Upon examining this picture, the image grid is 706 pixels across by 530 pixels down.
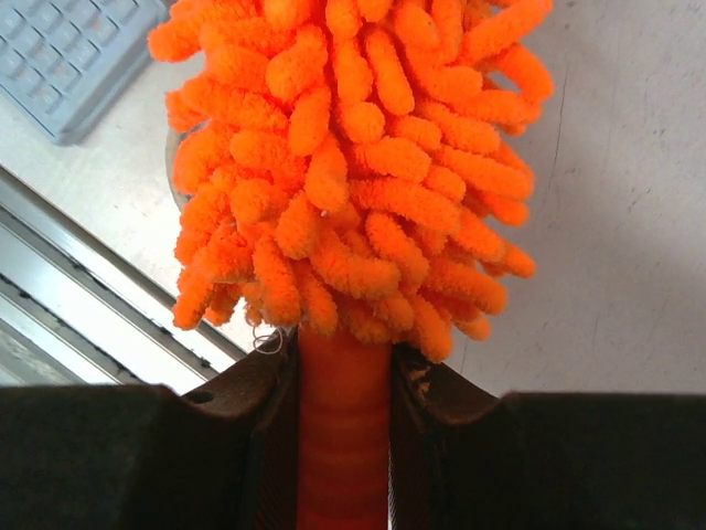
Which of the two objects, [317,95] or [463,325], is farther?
[463,325]

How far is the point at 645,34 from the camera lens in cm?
19.2

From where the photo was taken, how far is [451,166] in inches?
3.99

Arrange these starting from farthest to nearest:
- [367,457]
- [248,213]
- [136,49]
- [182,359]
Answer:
[182,359] > [136,49] > [367,457] > [248,213]

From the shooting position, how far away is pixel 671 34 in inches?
7.55

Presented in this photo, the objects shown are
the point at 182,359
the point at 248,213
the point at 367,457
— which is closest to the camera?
the point at 248,213

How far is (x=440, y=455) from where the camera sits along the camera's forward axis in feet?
0.173

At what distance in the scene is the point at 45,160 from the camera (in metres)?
0.211

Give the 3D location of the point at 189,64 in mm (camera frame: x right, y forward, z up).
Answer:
(-75, 201, 95)

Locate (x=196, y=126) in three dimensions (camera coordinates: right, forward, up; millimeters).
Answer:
(-37, 105, 35)

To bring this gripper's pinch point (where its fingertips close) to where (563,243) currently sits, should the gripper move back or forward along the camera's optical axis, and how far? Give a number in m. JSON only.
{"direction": "forward", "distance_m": 0.056}

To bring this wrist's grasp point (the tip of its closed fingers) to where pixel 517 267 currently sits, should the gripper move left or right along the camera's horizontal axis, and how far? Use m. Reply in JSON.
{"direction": "right", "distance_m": 0.046}

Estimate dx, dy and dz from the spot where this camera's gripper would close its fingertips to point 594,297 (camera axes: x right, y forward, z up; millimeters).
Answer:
(118, 58, 4)

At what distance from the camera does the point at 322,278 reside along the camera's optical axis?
0.322 feet

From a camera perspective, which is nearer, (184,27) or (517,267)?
(184,27)

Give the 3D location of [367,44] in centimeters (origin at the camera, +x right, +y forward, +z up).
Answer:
(0.3, 9.4, 4.9)

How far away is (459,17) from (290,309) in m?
0.073

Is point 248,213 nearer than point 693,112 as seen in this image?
Yes

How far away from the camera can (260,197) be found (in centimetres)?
8.7

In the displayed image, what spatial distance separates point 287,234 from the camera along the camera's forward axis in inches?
3.46

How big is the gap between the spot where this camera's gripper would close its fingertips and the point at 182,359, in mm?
115

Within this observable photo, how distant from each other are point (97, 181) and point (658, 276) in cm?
27.3

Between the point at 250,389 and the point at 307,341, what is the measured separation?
3.0 centimetres

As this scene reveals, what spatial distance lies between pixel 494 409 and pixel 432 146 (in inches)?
2.78

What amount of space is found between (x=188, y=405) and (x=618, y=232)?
0.711 ft

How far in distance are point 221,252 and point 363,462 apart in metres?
0.064

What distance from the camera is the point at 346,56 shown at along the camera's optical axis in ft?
0.299
